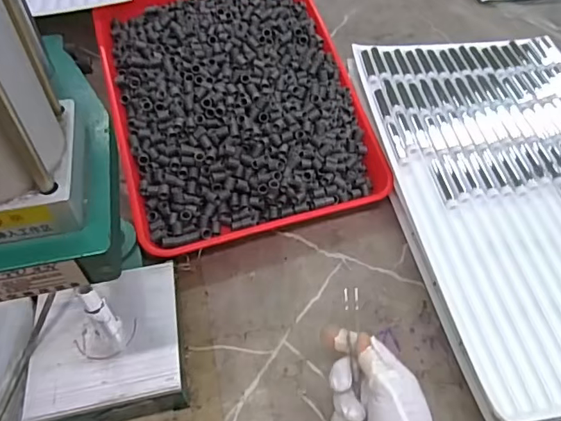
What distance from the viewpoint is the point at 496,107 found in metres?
0.608

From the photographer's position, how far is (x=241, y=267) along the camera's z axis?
0.539 meters

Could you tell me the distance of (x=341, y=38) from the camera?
0.783 meters

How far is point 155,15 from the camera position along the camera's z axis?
2.130ft

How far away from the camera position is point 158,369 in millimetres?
427

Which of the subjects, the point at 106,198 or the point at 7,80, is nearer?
the point at 7,80

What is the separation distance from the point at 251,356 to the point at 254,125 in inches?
9.94

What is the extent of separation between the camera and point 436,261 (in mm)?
480

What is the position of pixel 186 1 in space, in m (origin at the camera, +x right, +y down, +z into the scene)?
(-0.133, -0.298, 0.665)

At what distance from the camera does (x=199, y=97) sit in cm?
57.0

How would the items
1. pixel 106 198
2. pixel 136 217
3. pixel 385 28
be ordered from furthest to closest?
1. pixel 385 28
2. pixel 136 217
3. pixel 106 198

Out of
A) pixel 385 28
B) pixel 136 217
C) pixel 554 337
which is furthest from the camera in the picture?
pixel 385 28

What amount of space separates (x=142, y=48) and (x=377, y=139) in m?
0.323

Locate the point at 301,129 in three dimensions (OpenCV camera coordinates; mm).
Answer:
(26, -98, 564)

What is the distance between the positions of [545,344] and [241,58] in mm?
460

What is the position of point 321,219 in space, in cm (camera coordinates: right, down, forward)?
(5.1, 0.9, 58.1)

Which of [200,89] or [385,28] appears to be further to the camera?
[385,28]

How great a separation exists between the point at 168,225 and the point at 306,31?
31.9 centimetres

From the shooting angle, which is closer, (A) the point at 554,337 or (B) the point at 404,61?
(A) the point at 554,337

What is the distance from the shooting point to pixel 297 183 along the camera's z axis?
1.784ft

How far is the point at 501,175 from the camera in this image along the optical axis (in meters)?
0.537

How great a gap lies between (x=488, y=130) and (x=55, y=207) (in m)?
0.519

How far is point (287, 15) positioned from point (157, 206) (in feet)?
1.081
